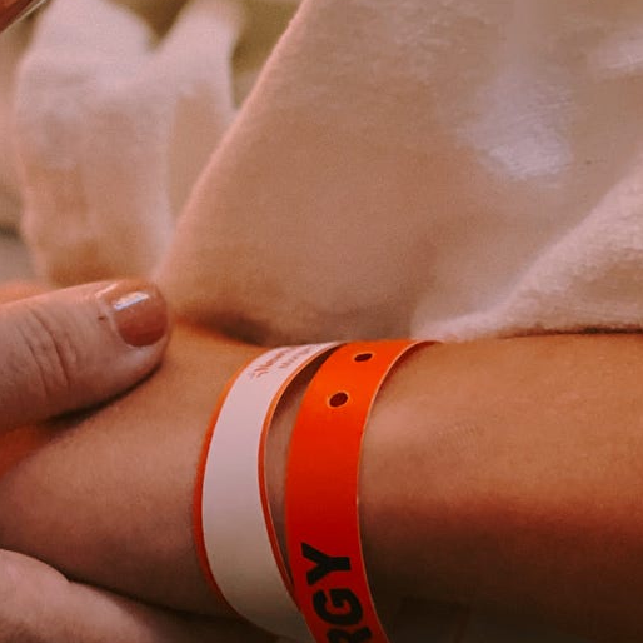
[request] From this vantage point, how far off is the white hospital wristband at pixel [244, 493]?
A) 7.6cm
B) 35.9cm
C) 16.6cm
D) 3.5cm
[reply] B)
